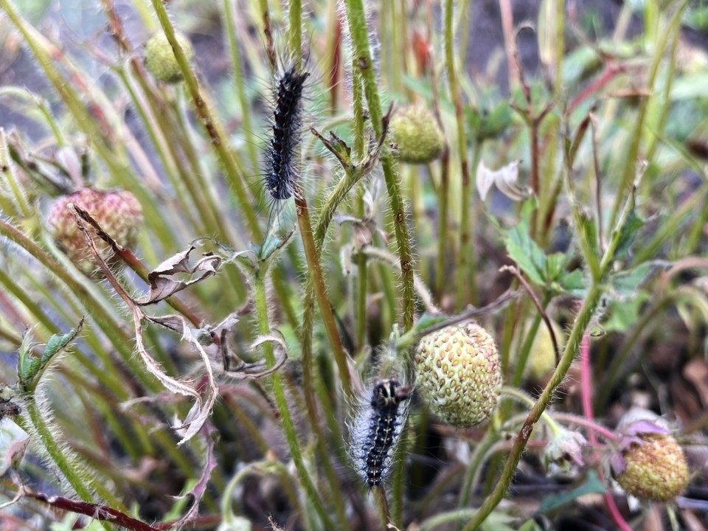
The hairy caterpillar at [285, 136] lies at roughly 21.1 cm from the camera.
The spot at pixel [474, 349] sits 22.5 cm from the camera.
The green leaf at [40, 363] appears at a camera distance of 20.9 cm.
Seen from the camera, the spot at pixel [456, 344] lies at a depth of 22.5 cm.
